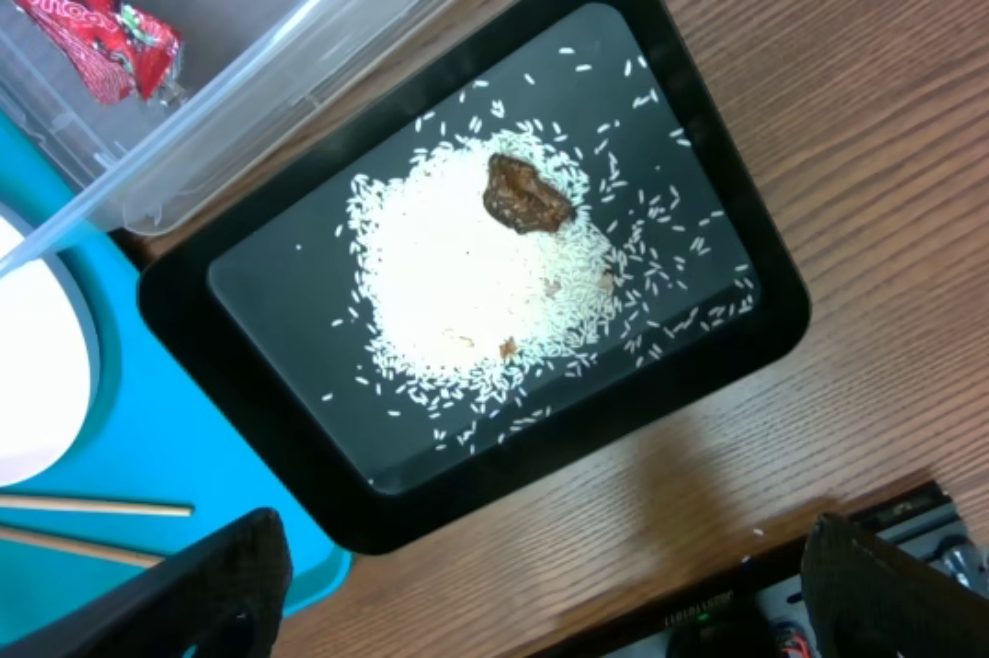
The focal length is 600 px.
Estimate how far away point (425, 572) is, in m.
0.38
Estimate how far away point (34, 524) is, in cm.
37.7
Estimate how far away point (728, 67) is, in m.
0.27
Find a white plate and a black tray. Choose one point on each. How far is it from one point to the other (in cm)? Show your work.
White plate: at (26, 328), depth ~ 32.3 cm
Black tray: at (383, 500), depth ~ 35.1 cm
Gap in the image plane ~ 21.4 cm
Depth gap = 35.1 - 32.3 = 2.8 cm
Straight-line distance = sqrt(gap in the image plane**2 + depth gap**2) = sqrt(21.4**2 + 2.8**2) = 21.6 cm
